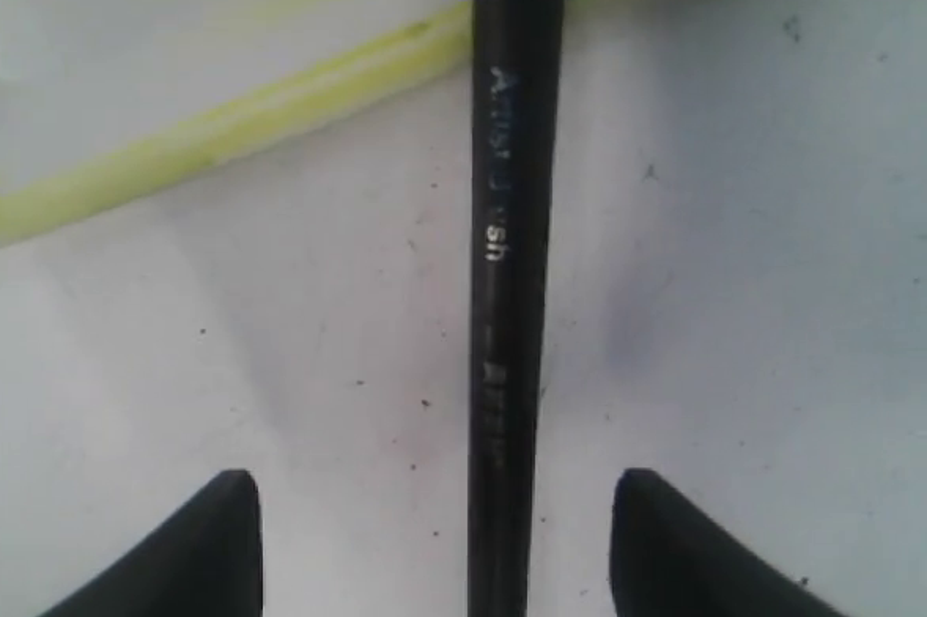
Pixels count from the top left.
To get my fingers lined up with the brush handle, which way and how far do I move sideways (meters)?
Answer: Right 0.009 meters
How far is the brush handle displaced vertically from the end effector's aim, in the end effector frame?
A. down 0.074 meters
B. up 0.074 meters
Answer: B. up 0.074 meters
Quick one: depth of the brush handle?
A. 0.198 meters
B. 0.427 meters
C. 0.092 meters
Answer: C. 0.092 meters
